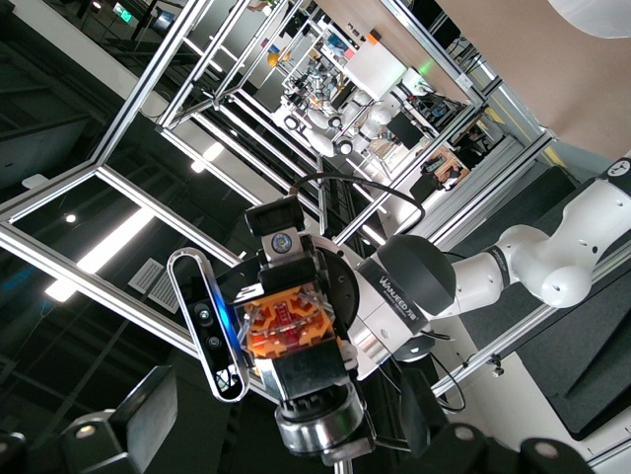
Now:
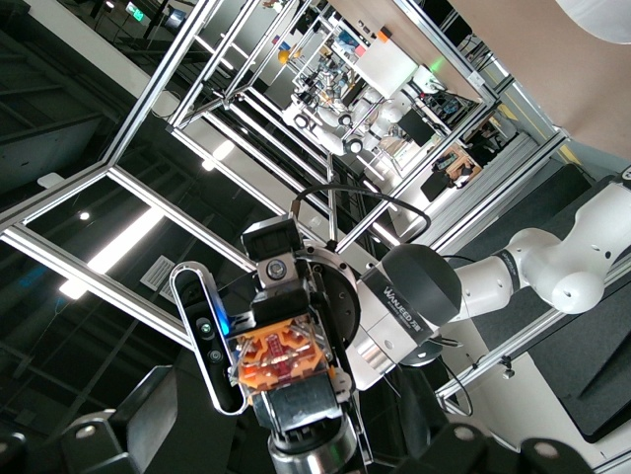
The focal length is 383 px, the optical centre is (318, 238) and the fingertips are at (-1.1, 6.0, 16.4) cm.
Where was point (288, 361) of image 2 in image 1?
[297, 330]
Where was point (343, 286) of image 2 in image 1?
[343, 270]
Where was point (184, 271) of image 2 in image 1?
[182, 256]
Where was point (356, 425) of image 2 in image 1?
[361, 399]
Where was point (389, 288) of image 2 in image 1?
[385, 278]
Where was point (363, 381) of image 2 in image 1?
[360, 369]
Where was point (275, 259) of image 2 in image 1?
[280, 232]
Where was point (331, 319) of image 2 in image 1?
[332, 301]
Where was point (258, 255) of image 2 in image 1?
[262, 231]
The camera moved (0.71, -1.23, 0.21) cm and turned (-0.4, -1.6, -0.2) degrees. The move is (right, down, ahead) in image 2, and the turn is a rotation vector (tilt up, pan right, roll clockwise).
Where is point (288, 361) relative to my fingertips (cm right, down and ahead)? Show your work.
In image 1: (297, 330)
Lens distortion: small
Without the rotation = (297, 330) rotated by (0.4, 1.6, 0.2) degrees = (307, 327)
Disparity in y = 327 − 361 = -34 px
Pixels from centre = 327 − 238 = 89 px
Depth = (focal length × move down − pixels from centre × move ahead) ÷ disparity = (383 × (-1.23) − 89 × 0.21) ÷ (-34) = (-471.09 − 18.69) ÷ (-34) = -489.78 ÷ (-34) = 14.4 cm
Right of the camera = (x − centre x) × depth ÷ focal length = (288 − 318) × 14.4 ÷ 383 = -1.1 cm
Down from the camera = (y − centre y) × depth ÷ focal length = (361 − 238) × 14.4 ÷ 383 = 4.6 cm
Offset = (right, down, depth) − fingertips = (-1.1, 4.6, 14.4) − (-1.1, 6.0, 16.4) = (0.0, -1.4, -2.0) cm
If I closed now, would that point be between the fingertips? maybe
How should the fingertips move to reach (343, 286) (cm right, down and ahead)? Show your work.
In image 1: (343, 270)
Lens distortion: small
Without the rotation = (343, 270) rotated by (0.4, 1.6, 0.2) degrees = (354, 267)
Disparity in y = 267 − 286 = -19 px
Pixels from centre = 267 − 238 = 29 px
Depth = (focal length × move down − pixels from centre × move ahead) ÷ disparity = (383 × (-1.23) − 29 × 0.21) ÷ (-19) = (-471.09 − 6.09) ÷ (-19) = -477.18 ÷ (-19) = 25.1 cm
Right of the camera = (x − centre x) × depth ÷ focal length = (343 − 318) × 25.1 ÷ 383 = 1.6 cm
Down from the camera = (y − centre y) × depth ÷ focal length = (286 − 238) × 25.1 ÷ 383 = 3.1 cm
Offset = (right, down, depth) − fingertips = (1.6, 3.1, 25.1) − (-1.1, 6.0, 16.4) = (2.7, -2.9, 8.7) cm
If I closed now, would that point be between the fingertips? no
